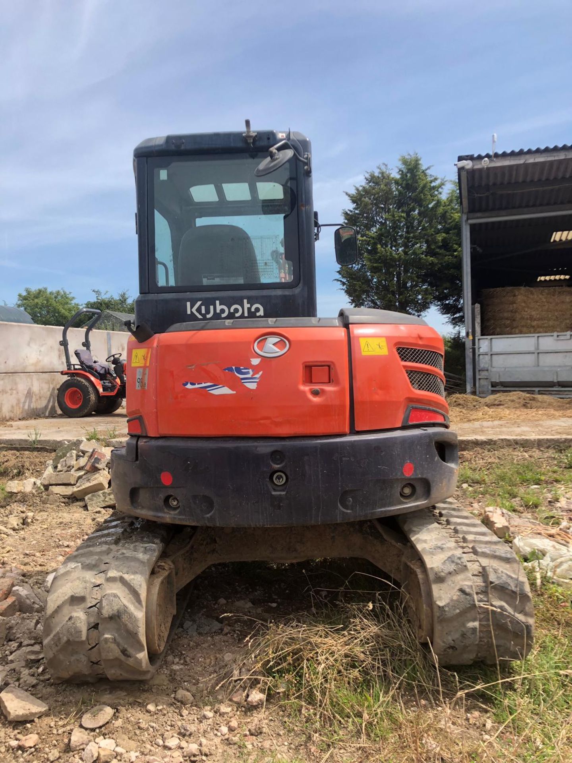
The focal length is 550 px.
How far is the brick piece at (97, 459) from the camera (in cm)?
630.9
